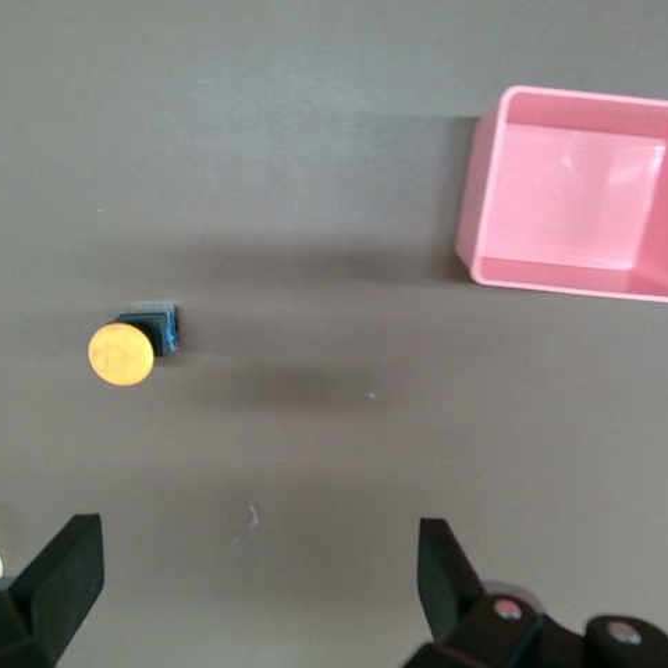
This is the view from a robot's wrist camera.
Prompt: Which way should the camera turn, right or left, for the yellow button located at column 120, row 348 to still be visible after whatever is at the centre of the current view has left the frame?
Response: left

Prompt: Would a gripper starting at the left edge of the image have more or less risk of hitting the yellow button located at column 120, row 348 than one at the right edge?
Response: more

